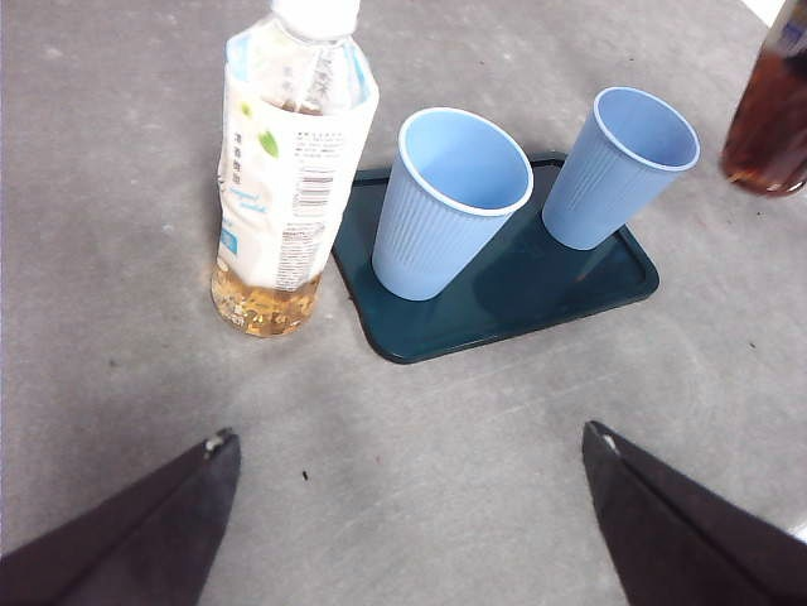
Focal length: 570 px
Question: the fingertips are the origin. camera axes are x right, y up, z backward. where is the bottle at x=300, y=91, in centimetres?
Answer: (-4.5, 11.2, -10.0)

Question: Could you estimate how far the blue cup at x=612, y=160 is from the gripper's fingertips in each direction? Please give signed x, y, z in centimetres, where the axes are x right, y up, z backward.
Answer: (13.6, 12.8, -27.2)

